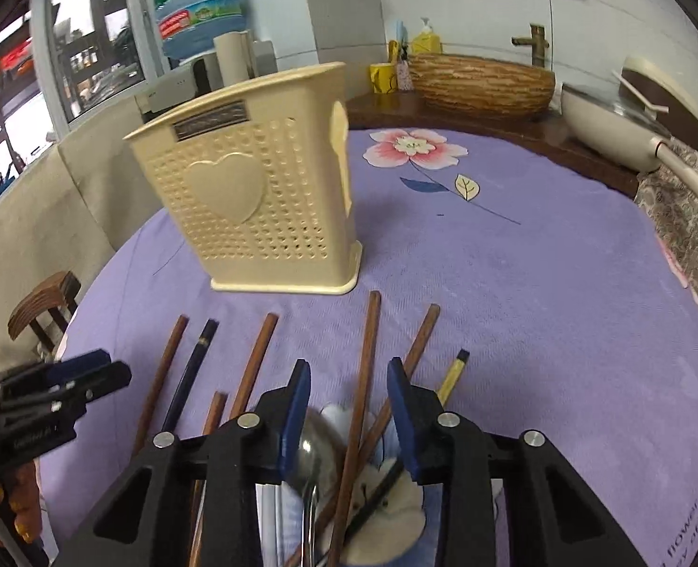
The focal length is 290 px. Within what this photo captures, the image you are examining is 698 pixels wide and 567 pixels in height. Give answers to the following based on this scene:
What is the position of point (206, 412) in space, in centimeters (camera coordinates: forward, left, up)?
(16.2, 9.5, -8.5)

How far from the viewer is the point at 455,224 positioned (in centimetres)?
25.8

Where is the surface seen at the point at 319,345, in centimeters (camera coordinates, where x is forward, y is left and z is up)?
(19.0, 2.0, -4.1)

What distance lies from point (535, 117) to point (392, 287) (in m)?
0.650

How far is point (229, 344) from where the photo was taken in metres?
0.199

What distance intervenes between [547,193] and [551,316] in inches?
7.78

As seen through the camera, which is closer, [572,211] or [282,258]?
[282,258]

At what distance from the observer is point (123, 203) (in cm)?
71.6

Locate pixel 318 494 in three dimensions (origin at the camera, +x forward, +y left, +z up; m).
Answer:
(0.122, 0.016, -0.110)

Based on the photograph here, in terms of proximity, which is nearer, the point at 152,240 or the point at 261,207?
the point at 261,207

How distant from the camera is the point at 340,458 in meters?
0.136

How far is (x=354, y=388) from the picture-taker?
0.165m

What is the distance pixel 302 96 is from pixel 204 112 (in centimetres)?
5.6

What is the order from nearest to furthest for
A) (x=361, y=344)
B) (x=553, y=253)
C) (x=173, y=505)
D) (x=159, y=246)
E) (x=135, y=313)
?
1. (x=173, y=505)
2. (x=361, y=344)
3. (x=553, y=253)
4. (x=135, y=313)
5. (x=159, y=246)

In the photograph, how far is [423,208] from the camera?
0.927 ft

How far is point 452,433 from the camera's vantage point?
69 mm

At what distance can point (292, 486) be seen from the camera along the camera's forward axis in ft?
0.415

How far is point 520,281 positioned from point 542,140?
439 mm

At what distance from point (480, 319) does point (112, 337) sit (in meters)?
0.331

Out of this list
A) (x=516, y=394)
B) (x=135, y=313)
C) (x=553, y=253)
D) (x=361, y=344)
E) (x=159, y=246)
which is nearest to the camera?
(x=516, y=394)

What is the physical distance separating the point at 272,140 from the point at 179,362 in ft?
0.568

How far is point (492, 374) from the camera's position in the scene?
15.5cm

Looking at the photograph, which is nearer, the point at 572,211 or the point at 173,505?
the point at 173,505
